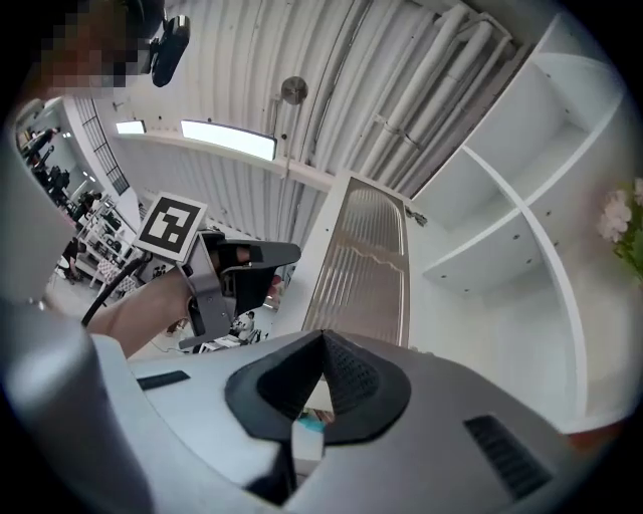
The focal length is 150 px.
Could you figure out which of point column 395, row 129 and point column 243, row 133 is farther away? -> point column 243, row 133
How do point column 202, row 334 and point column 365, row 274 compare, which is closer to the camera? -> point column 202, row 334
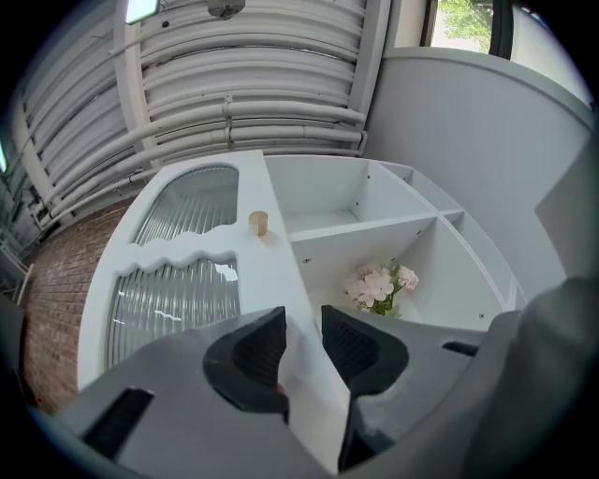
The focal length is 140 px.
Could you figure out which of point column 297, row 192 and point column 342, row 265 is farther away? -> point column 297, row 192
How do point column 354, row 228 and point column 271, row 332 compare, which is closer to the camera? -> point column 271, row 332
